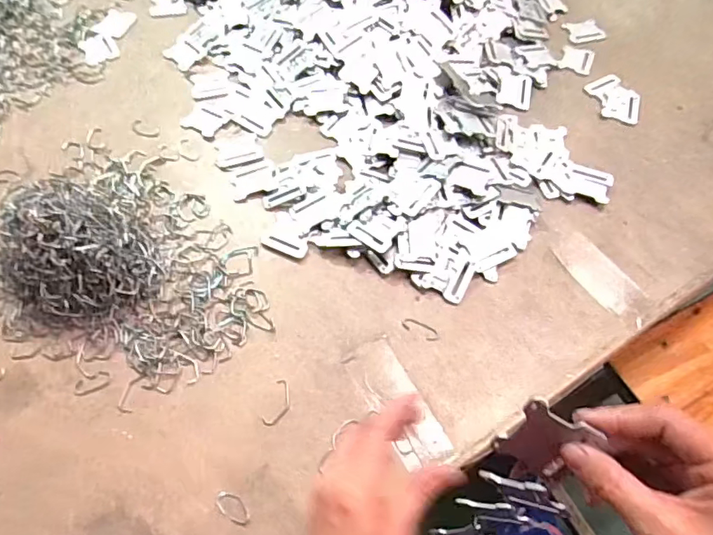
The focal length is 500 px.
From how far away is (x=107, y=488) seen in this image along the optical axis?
0.430 metres

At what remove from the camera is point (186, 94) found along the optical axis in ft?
2.153

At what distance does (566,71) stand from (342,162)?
0.329 m

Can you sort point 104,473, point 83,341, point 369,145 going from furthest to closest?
point 369,145 > point 83,341 > point 104,473

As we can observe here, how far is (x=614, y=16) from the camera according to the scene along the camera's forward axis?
0.700 meters

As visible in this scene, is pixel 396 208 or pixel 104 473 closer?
pixel 104 473

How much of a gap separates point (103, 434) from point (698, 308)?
70.6cm

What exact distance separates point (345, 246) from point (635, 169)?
34.8 cm

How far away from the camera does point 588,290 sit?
1.659ft

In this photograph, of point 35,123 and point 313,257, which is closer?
point 313,257

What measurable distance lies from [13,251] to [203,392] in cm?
21.8

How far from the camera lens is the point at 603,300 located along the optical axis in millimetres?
499

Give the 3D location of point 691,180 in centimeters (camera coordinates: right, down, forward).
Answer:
(37.9, -9.9, 55.7)

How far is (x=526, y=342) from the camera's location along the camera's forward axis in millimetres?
478

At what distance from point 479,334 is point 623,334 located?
13.9 centimetres

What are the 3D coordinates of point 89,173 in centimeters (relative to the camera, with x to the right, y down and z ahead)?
(-30.9, -10.8, 59.4)

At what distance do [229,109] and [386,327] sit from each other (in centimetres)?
35.1

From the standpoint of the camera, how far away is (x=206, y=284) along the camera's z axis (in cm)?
51.8

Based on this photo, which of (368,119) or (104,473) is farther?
(368,119)

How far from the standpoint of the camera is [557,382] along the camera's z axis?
456mm

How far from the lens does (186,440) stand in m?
0.445

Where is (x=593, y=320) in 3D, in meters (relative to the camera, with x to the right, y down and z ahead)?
(0.232, 0.052, 0.485)

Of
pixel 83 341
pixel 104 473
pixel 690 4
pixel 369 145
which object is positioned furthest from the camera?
pixel 690 4
